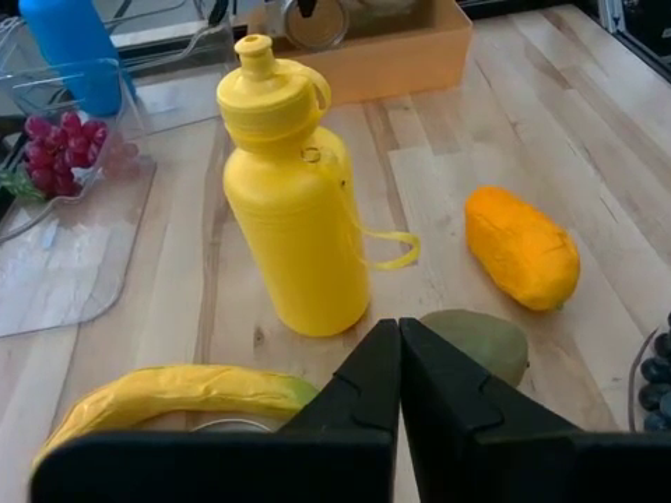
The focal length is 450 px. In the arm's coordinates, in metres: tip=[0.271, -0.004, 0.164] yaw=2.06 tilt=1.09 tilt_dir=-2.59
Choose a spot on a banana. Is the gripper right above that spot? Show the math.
Banana: at (172, 391)
Spot straight below the gripper: below the image
Gap right in the image ≈ -0.142 m
Gap up in the image ≈ 0.062 m
Image right, in the arm's axes = (cos(yaw), sin(yaw)) = (cos(2.06), sin(2.06)) = (-0.470, 0.883)
Image up, in the arm's axes = (-sin(yaw), cos(yaw)) = (-0.883, -0.470)
Move = gap right × image right + gap up × image up = -0.142 × (-0.470, 0.883) + 0.062 × (-0.883, -0.470) = (0.012, -0.155) m
Goal = tip + move = (0.271, -0.004) + (0.012, -0.155) = (0.283, -0.159) m
Length of the move = √(0.012² + (-0.155)²) = 0.155 m
Lined up (within 0.02 m)? 0.155 ≥ 0.02, so no
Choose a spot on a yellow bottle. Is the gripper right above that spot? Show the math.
Yellow bottle: at (291, 210)
Spot straight below the gripper: below the image
Gap right in the image ≈ -0.052 m
Gap up in the image ≈ 0.114 m
Image right, in the arm's axes = (cos(yaw), sin(yaw)) = (cos(2.06), sin(2.06)) = (-0.470, 0.883)
Image up, in the arm's axes = (-sin(yaw), cos(yaw)) = (-0.883, -0.470)
Move = gap right × image right + gap up × image up = -0.052 × (-0.470, 0.883) + 0.114 × (-0.883, -0.470) = (-0.076, -0.099) m
Goal = tip + move = (0.271, -0.004) + (-0.076, -0.099) = (0.195, -0.103) m
Length of the move = √((-0.076)² + (-0.099)²) = 0.125 m
Lined up (within 0.02 m)? 0.125 ≥ 0.02, so no
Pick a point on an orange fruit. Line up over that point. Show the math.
Orange fruit: at (520, 250)
Spot straight below the gripper: below the image
Gap right in the image ≈ 0.082 m
Gap up in the image ≈ 0.145 m
Image right, in the arm's axes = (cos(yaw), sin(yaw)) = (cos(2.06), sin(2.06)) = (-0.470, 0.883)
Image up, in the arm's axes = (-sin(yaw), cos(yaw)) = (-0.883, -0.470)
Move = gap right × image right + gap up × image up = 0.082 × (-0.470, 0.883) + 0.145 × (-0.883, -0.470) = (-0.167, 0.004) m
Goal = tip + move = (0.271, -0.004) + (-0.167, 0.004) = (0.104, 0.000) m
Length of the move = √((-0.167)² + 0.004²) = 0.167 m
Lined up to begin with (within 0.02 m)? 0.167 ≥ 0.02, so no
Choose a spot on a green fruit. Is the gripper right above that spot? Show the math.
Green fruit: at (480, 343)
Spot straight below the gripper: below the image
Gap right in the image ≈ 0.044 m
Gap up in the image ≈ 0.078 m
Image right, in the arm's axes = (cos(yaw), sin(yaw)) = (cos(2.06), sin(2.06)) = (-0.470, 0.883)
Image up, in the arm's axes = (-sin(yaw), cos(yaw)) = (-0.883, -0.470)
Move = gap right × image right + gap up × image up = 0.044 × (-0.470, 0.883) + 0.078 × (-0.883, -0.470) = (-0.090, 0.002) m
Goal = tip + move = (0.271, -0.004) + (-0.090, 0.002) = (0.181, -0.002) m
Length of the move = √((-0.090)² + 0.002²) = 0.090 m
Lined up (within 0.02 m)? 0.090 ≥ 0.02, so no
